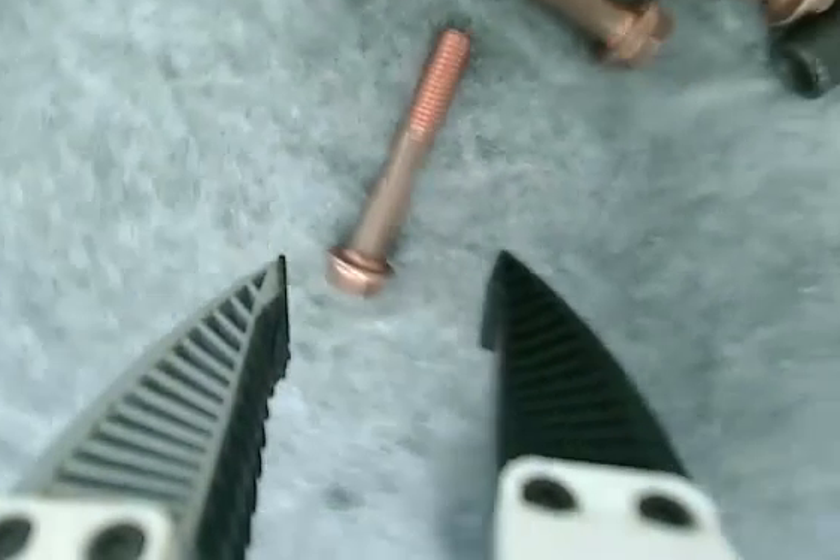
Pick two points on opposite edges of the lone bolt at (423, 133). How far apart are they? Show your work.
Actual size ≈ 7.5 cm
Endpoints: (346, 290), (469, 41)
Apparent size = √((469 − 346)² + (290 − 41)²) = 278 px
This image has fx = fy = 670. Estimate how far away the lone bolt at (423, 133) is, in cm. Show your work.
Depth = focal length × actual size ÷ apparent size = 670 × 7.5 ÷ 278 = 18.1 cm
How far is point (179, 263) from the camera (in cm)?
19.8
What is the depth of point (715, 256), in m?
0.186
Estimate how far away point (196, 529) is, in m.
0.075
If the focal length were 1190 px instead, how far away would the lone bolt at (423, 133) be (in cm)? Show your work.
Depth = focal length × actual size ÷ apparent size = 1190 × 7.5 ÷ 278 = 32.1 cm
